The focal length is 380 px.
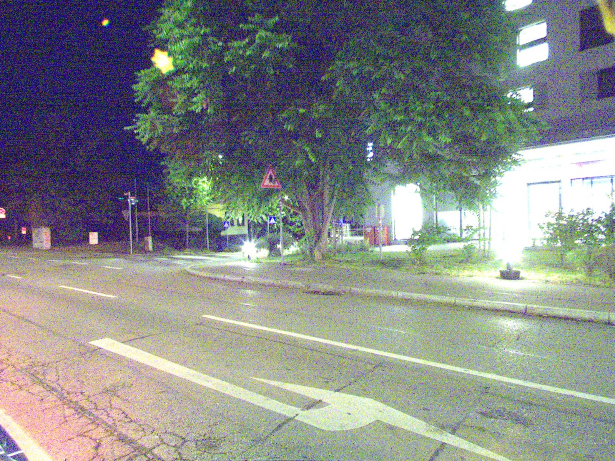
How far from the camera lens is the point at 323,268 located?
1140 cm

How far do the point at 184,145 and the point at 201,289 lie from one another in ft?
15.2

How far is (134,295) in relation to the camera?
839 centimetres

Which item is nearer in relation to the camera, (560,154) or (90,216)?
(560,154)

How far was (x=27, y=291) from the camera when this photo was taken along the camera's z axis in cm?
918

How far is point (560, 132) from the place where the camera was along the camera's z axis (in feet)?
59.7

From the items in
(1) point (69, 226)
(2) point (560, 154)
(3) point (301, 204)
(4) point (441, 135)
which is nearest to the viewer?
(4) point (441, 135)

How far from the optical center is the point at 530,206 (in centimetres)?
1928

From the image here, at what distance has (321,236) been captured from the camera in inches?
509

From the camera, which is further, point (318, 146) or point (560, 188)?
point (560, 188)

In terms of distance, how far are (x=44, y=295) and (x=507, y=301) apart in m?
9.52

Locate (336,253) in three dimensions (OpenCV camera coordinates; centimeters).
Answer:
(127, 99, 1720)

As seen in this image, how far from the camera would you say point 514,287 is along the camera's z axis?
7.80m

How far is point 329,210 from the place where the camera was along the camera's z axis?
516 inches

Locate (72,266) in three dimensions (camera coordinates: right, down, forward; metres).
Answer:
(-9.89, 1.48, 15.68)

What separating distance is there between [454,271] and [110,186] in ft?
93.9

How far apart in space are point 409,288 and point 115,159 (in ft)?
100

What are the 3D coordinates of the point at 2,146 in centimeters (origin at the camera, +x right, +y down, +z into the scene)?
(-3003, -802, 3630)

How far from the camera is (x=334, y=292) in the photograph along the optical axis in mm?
8599

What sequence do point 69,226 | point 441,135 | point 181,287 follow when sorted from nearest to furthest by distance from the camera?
point 441,135, point 181,287, point 69,226

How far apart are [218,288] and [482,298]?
19.1ft

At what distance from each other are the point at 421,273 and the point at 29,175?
94.3 feet

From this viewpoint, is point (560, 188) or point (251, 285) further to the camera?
point (560, 188)
